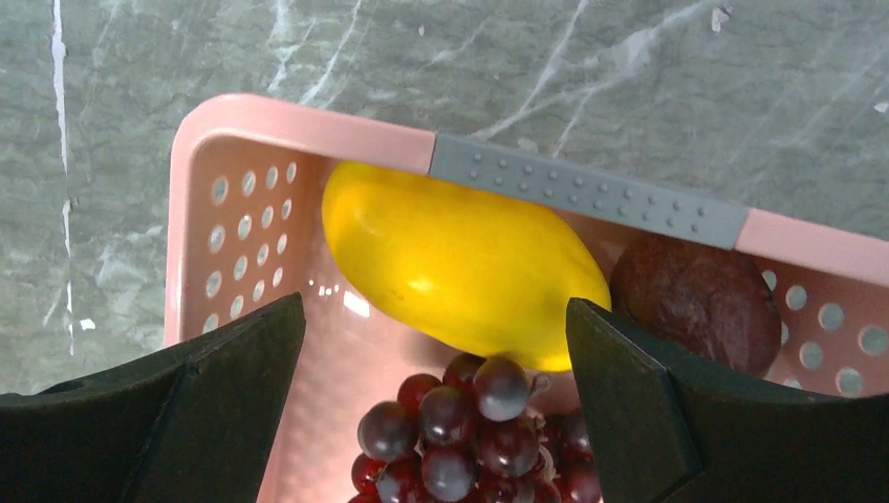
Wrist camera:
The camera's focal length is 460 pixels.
my fingertips and the dark brown round fruit near <690, 288>: how far apart? In centimetres, please. No need to be exact. Tell me briefly.

About 9 cm.

Is the basket near <269, 161> positioned less than 3 cm from the arm's fingertips?

No

How far are the fingers' ends from the yellow fruit near <464, 259>? In centimetres, please. No need to be exact. Tell me briefly.

2 cm from the fingertips.

